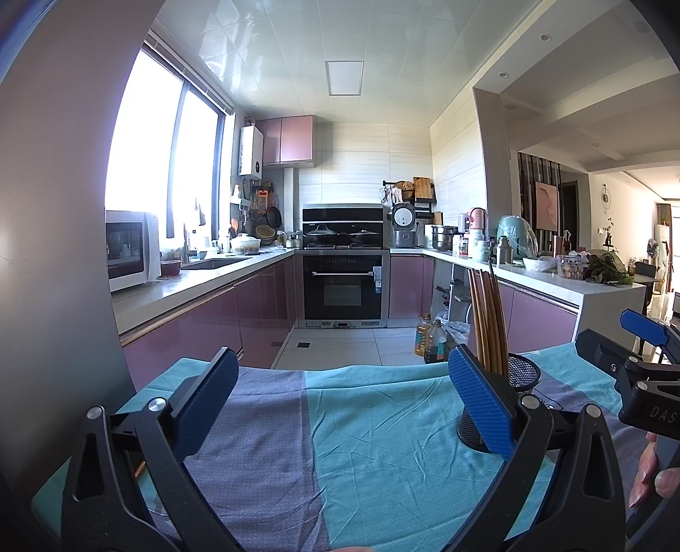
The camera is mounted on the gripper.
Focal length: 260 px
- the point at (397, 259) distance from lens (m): 2.39
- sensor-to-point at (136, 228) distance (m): 0.62
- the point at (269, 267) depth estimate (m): 1.64
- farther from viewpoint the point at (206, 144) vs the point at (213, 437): point at (206, 144)
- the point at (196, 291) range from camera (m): 0.73
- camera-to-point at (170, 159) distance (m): 1.34
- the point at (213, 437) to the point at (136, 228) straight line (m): 0.70
